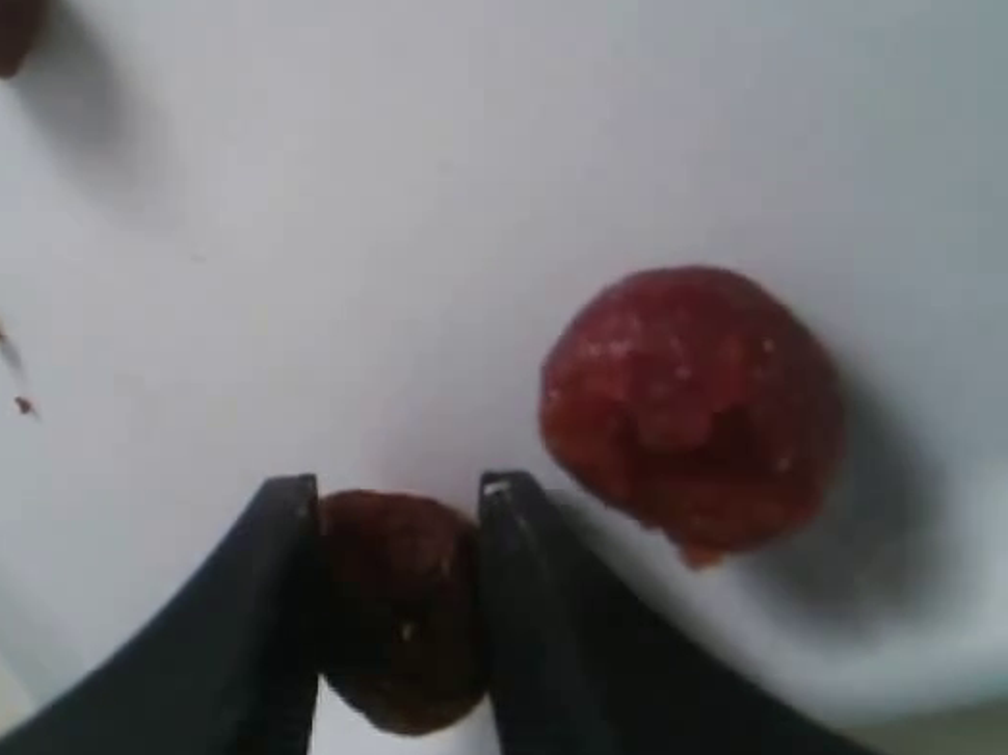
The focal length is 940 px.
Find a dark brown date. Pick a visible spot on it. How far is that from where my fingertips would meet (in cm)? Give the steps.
Where the fingertips would meet: pixel (401, 544), depth ~ 12.0 cm
Dark brown date: pixel (396, 607), depth ~ 10.6 cm
Forward = object depth - fingertip depth = 10.6 - 12.0 = -1.4 cm
Right of the fingertips ~ -0.1 cm
Down from the fingertips ~ 0.3 cm
Distance = sqrt(forward**2 + right**2 + down**2) = sqrt((-1.4)**2 + (-0.1)**2 + 0.3**2) = 1.4 cm
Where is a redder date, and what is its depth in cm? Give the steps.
Location: (690, 403)
Edge pixels: (625, 511), (778, 300)
Apparent span = sqrt((778 - 625)**2 + (511 - 300)**2) = 261 px
Real span ~ 2.5 cm
Depth = focal length * real span / apparent span = 940 * 2.5 / 261 = 9.0 cm
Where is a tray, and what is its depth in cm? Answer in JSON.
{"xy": [411, 104], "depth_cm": 11.1}
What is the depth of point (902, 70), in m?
0.087
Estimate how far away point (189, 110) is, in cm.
12.7
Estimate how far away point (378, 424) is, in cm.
13.3
